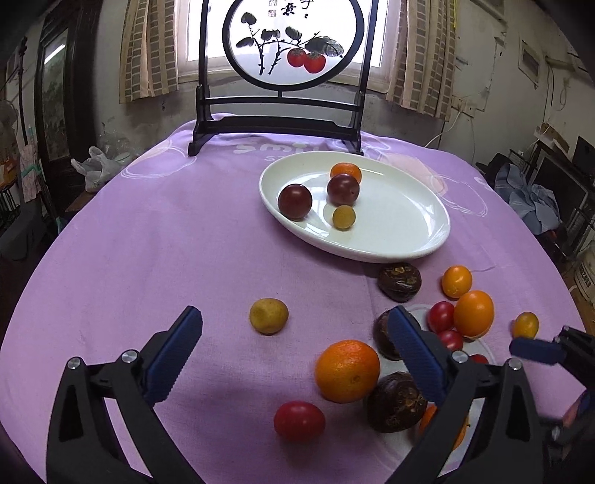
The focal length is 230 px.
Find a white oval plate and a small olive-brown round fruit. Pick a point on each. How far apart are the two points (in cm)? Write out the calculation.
White oval plate: at (401, 222), depth ≈ 28.0 cm
Small olive-brown round fruit: at (269, 313), depth ≈ 15.6 cm
Difference in the image plane ≈ 17.8 cm
Depth difference = 28.0 − 15.6 = 12.4 cm
Distance = √(difference in the image plane² + depth difference²) = √(17.8² + 12.4²) = 21.7 cm
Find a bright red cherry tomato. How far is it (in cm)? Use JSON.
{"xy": [298, 420], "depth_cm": 10.1}
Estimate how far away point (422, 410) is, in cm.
10.3
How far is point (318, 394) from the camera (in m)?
0.13
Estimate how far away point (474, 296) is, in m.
0.14
